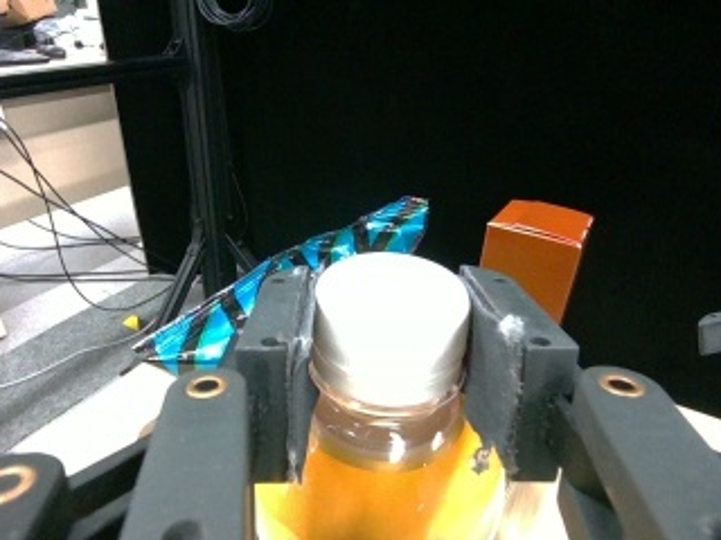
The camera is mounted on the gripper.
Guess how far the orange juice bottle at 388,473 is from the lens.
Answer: Around 3.4 inches
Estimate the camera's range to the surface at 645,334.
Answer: Around 42.4 inches
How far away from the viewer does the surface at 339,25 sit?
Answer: Around 42.3 inches
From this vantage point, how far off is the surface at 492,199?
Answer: Around 43.2 inches
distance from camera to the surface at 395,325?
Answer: Around 3.1 inches
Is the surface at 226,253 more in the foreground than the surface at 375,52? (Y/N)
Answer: N
